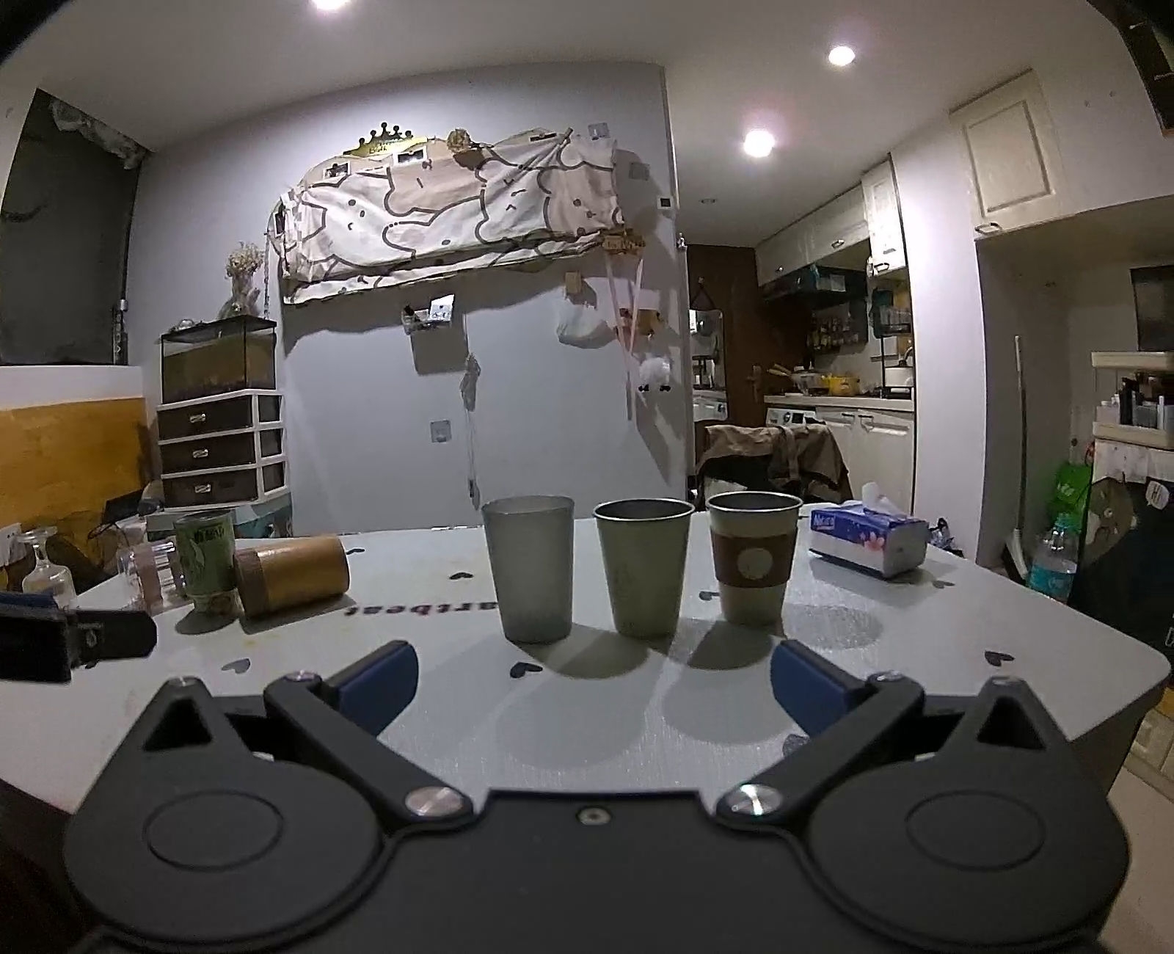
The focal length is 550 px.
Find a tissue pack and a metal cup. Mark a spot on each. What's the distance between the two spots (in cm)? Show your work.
Tissue pack: at (886, 544), depth ≈ 50.3 cm
Metal cup: at (642, 534), depth ≈ 40.7 cm
Gap across the image ≈ 26.1 cm
Depth gap = 50.3 - 40.7 = 9.6 cm
Straight-line distance = √(gap across the image² + depth gap²) = √(26.1² + 9.6²) = 27.8 cm
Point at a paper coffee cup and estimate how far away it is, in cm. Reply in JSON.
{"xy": [752, 525], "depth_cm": 41.9}
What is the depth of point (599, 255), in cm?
132.8
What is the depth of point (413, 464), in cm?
140.1
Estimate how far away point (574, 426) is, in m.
1.423
